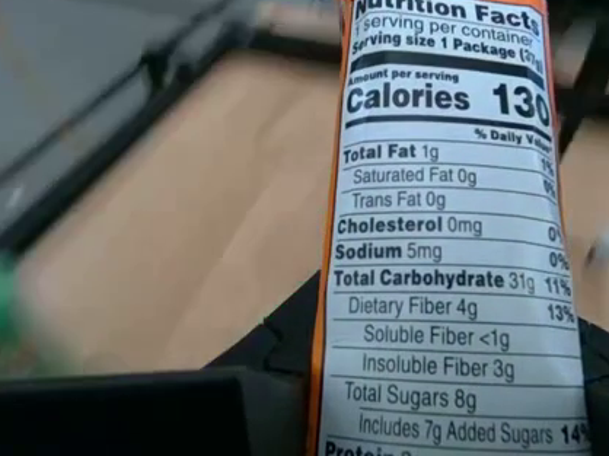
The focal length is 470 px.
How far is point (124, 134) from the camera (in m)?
0.49
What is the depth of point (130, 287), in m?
0.38
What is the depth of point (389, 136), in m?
0.07
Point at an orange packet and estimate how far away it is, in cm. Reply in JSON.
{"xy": [448, 369], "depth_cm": 5.8}
